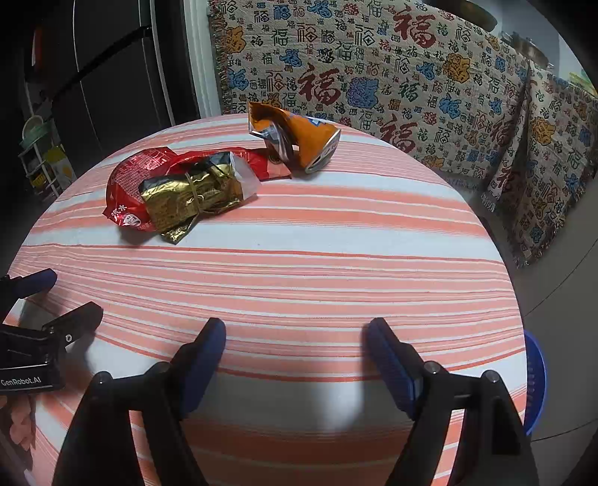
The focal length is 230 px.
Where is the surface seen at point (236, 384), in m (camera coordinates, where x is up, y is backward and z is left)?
(-0.064, -0.099, 0.030)

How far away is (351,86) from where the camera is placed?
0.48 m

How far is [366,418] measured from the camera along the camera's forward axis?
8.7 cm

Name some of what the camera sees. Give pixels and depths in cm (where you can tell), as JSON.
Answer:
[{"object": "gold wrapper", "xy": [186, 197], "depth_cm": 14.7}, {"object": "crushed orange can", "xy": [299, 138], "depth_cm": 17.3}, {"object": "red wrapper", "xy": [131, 179], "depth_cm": 14.8}, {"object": "blue basket", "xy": [536, 378]}]

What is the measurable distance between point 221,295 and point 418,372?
0.368 feet

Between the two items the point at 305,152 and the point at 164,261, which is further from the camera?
the point at 305,152

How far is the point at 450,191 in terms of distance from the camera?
209 millimetres

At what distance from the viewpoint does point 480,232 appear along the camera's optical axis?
167 millimetres

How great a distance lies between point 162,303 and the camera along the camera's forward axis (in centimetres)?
12.7

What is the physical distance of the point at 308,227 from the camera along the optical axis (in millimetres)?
168

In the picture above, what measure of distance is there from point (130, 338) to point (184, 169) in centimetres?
12.5

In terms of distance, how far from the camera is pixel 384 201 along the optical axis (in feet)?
0.62

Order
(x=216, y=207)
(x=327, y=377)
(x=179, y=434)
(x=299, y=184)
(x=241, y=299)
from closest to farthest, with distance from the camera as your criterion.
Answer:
(x=179, y=434) → (x=327, y=377) → (x=241, y=299) → (x=216, y=207) → (x=299, y=184)

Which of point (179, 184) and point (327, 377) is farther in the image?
point (179, 184)

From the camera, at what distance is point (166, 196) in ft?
0.45

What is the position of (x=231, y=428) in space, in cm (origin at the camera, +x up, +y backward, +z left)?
(-8.2, -8.4, 3.1)

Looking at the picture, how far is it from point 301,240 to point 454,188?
80.6cm

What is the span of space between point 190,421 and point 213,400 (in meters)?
0.02
